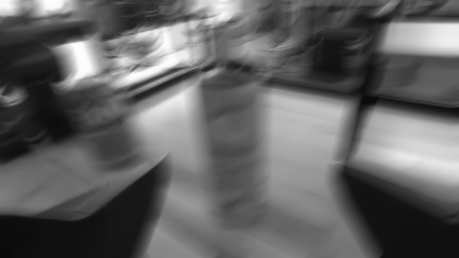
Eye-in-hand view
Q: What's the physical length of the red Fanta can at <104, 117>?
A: 0.129 metres.
